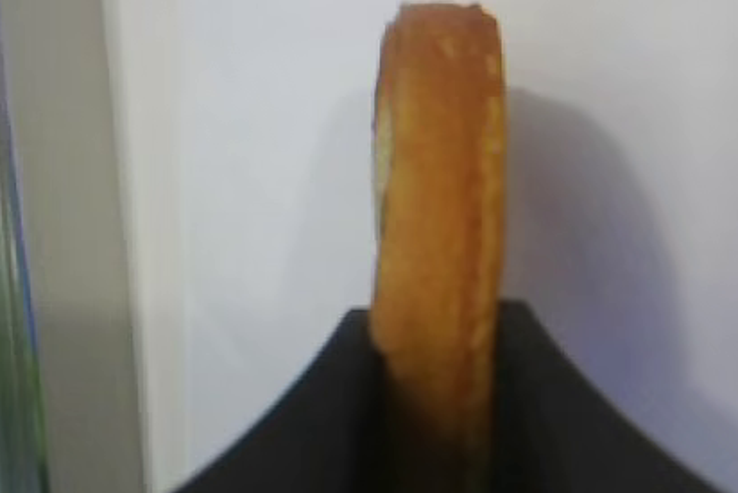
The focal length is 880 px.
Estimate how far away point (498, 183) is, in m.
0.106
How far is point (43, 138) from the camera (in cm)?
20.4
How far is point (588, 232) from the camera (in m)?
0.182
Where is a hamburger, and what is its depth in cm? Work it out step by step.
Location: (439, 259)
Edges: (370, 313), (495, 317)
Span in the image = sqrt((495 - 370)^2 + (317 - 313)^2) = 125 px
Physical span ≈ 1.5 cm
Distance from the camera = focal length * physical span / span in the image = 880 * 1.5 / 125 = 10.6 cm
